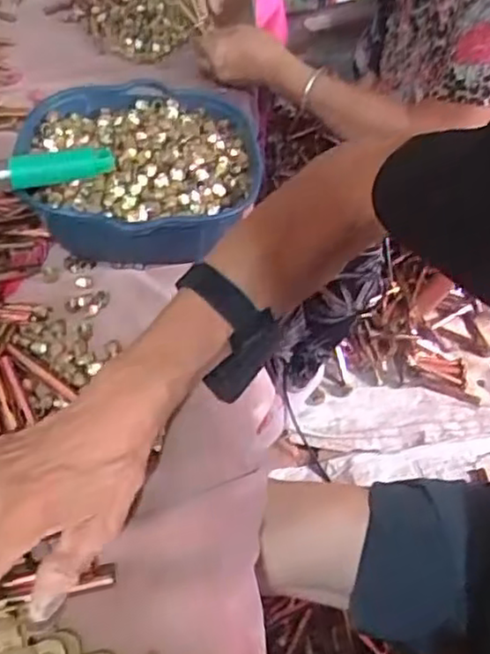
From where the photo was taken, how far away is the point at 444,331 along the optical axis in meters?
1.198

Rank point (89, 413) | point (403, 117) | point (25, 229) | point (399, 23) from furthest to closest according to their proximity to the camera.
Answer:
point (399, 23)
point (403, 117)
point (25, 229)
point (89, 413)

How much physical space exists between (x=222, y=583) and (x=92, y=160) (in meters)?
0.354

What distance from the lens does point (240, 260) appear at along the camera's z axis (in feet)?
1.481

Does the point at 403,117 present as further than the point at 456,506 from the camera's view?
Yes

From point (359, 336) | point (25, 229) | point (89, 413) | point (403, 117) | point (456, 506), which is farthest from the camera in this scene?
point (359, 336)

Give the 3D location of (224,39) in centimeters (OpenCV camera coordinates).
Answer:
(-2.5, -34.2, 80.0)

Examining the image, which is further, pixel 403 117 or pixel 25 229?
pixel 403 117

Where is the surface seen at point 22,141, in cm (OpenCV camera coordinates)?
(-21.7, -18.1, 66.4)

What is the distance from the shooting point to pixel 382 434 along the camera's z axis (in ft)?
3.435

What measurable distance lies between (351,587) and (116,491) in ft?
0.847

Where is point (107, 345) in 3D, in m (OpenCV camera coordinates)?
(-0.115, 0.016, 0.576)

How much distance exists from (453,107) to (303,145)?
486 mm

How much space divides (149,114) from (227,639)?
1.648 feet

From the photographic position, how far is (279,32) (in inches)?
61.81

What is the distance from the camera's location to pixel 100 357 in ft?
1.880

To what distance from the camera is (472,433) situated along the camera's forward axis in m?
1.047

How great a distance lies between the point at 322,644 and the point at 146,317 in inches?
17.71

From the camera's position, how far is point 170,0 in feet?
3.345

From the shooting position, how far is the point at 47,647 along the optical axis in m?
0.425

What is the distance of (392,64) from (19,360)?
0.674 metres

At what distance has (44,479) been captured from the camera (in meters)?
0.415

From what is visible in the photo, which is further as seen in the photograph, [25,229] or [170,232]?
[25,229]
